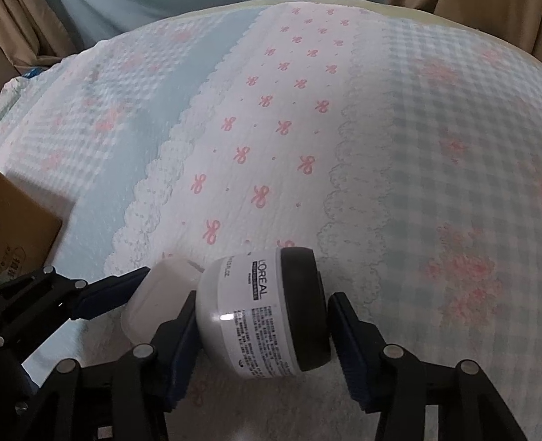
What depth would a depth sensor at the camera report for the bedspread seen at (399,147), in centimeters?
16.8
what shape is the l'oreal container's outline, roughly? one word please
round
How far is the black lid seen at (305,310) from me, looking through this camera, in centimeters?
8.6
Compare the depth of the point seen at (156,297) and pixel (312,86); which is closer to the camera?
point seen at (156,297)
Judging from the image, how far is the bedspread seen at (399,147) from the black lid seen at (305,310), in centimeters?
13.7
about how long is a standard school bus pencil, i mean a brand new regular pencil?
about 19 cm
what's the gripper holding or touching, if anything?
a white and black l'oreal container
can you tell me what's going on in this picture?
a black gripper is around a white and black l'oreal container, with another pale object beside it, on a patterned fabric with little pink bows.
